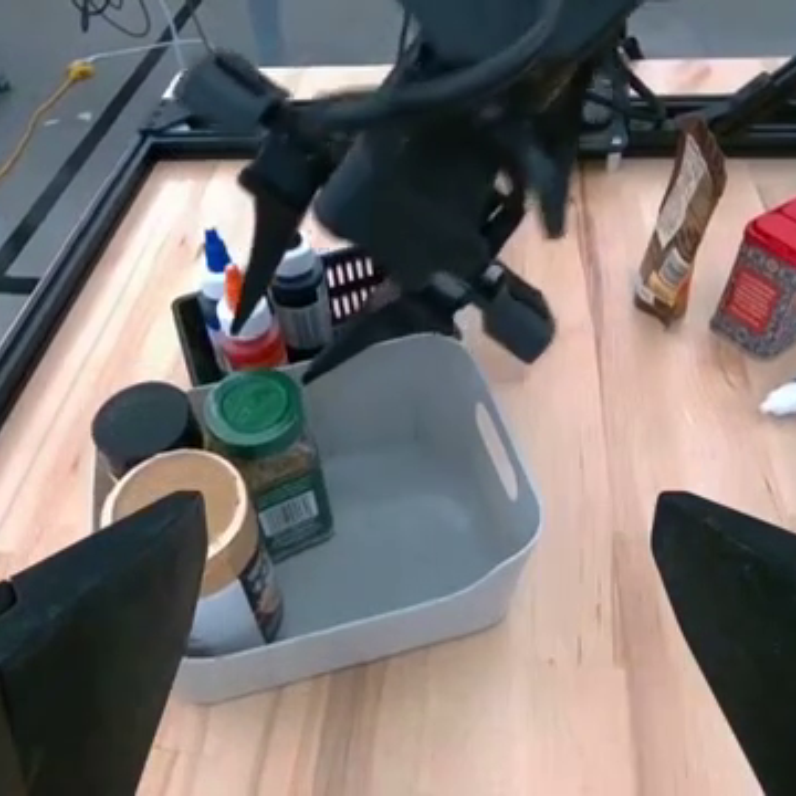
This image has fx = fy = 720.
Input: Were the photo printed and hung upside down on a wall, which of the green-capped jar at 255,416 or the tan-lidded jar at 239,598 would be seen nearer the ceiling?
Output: the tan-lidded jar
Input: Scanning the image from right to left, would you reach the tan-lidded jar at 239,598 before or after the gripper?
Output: after
